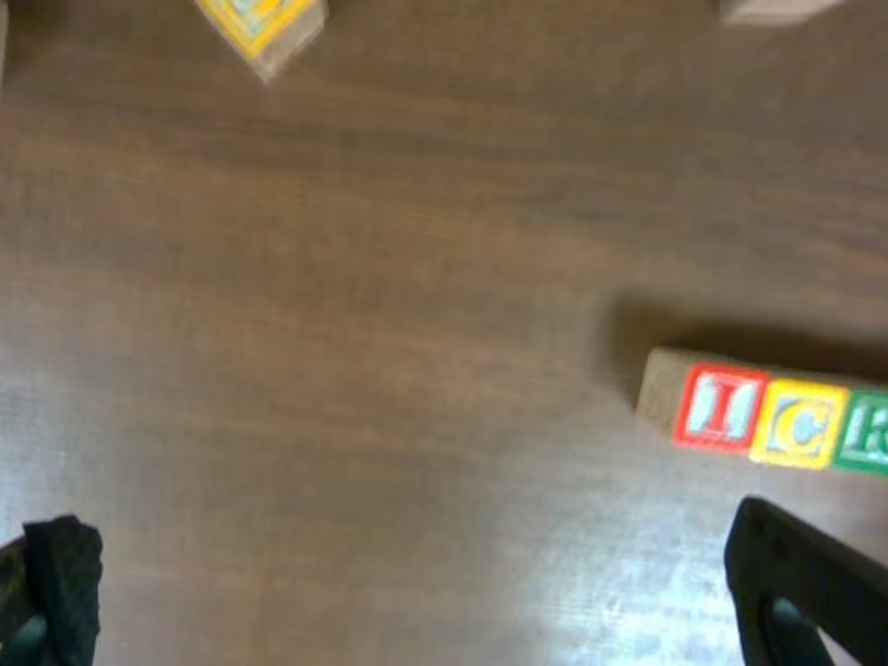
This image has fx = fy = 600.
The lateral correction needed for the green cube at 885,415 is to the right.
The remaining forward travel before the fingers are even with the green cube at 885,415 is 111 millimeters.
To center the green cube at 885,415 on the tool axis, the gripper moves 180 millimeters to the right and 50 millimeters down.
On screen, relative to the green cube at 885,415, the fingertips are lower.
